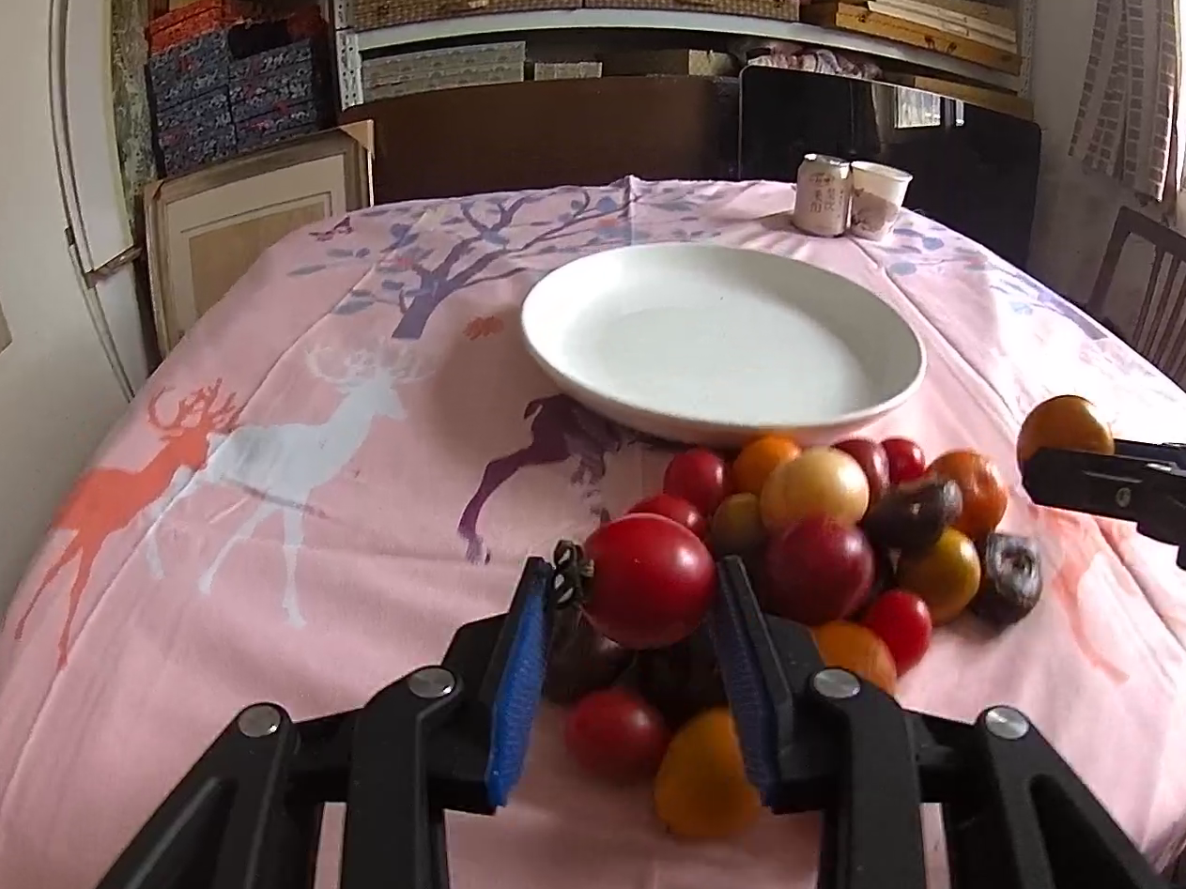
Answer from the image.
From the camera's view, to catch the dark fruit near (1011, 584) before it topples sideways into the red tomato near (651, 584), put the support on its left or right side?
left
Would tapping the dark fruit near (1011, 584) from the left move it closer to the middle of the image?
no
Of the left or right border of the picture, which does the small orange fruit near (850, 647) sit away from?
left
Seen from the camera, does reaching the red tomato near (651, 584) from its left put the hand between the small orange fruit near (850, 647) and the red tomato near (651, 584)?
no
